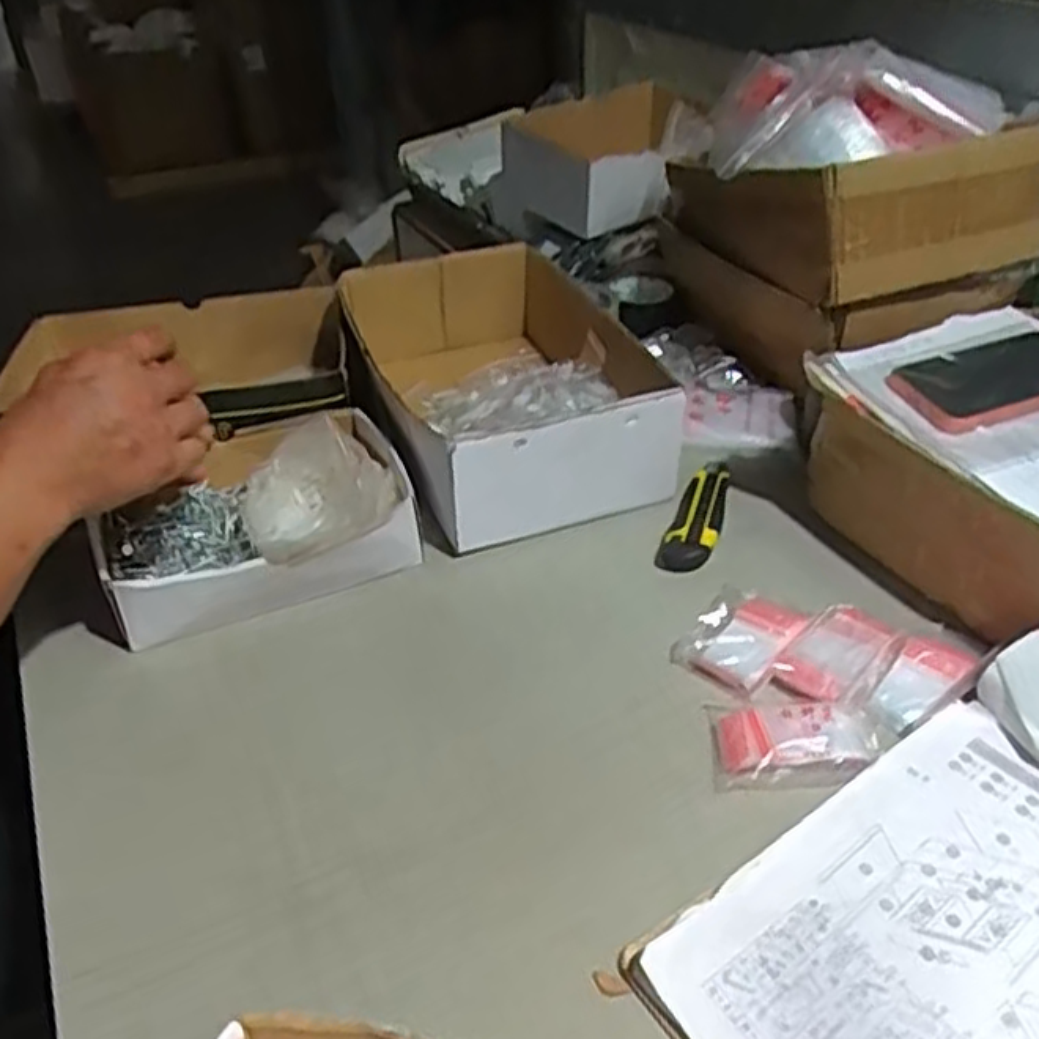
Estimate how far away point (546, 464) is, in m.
0.802
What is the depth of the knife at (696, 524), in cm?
79.2
